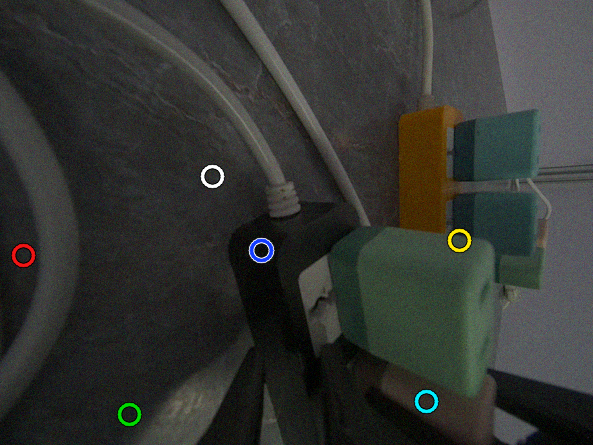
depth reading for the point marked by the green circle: 8.0 centimetres
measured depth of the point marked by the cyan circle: 9.0 centimetres
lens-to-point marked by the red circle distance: 6.0 centimetres
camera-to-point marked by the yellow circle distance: 8.0 centimetres
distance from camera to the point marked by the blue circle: 8.6 centimetres
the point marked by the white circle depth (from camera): 9.5 centimetres
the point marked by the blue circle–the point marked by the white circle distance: 3.4 centimetres
